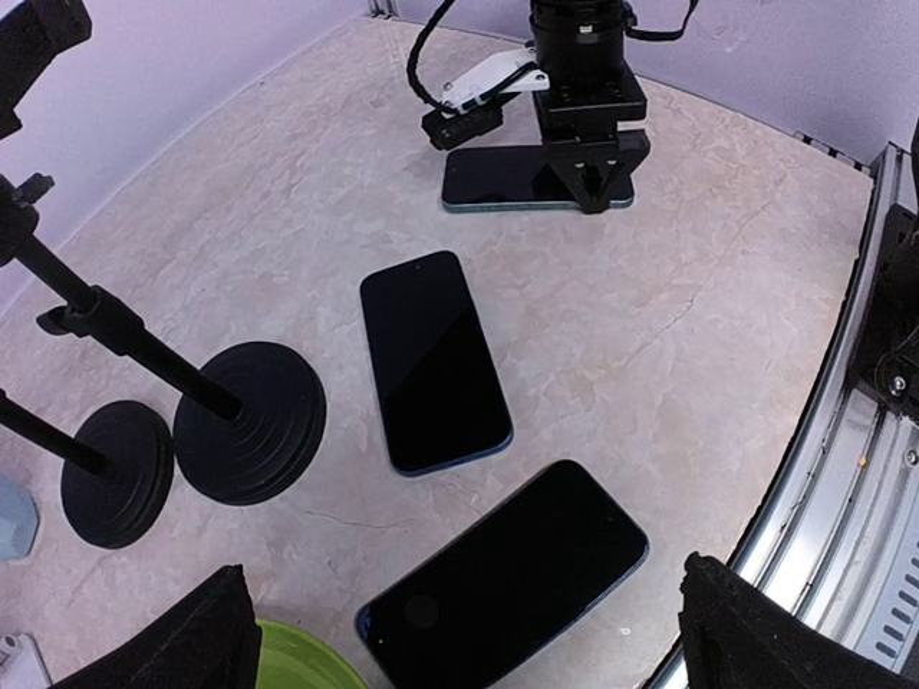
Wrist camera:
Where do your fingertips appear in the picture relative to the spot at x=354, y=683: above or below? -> above
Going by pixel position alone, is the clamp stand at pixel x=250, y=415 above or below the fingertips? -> above
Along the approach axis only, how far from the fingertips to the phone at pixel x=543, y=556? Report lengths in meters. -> 0.105 m
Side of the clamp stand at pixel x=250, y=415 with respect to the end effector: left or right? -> left
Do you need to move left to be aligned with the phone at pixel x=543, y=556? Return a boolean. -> false
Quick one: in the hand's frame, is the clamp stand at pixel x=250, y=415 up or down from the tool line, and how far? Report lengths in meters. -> down 0.079 m
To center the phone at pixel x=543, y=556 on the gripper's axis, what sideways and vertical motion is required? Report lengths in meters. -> right 0.041 m / down 0.112 m
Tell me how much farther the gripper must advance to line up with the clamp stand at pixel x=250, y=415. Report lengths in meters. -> 0.181 m
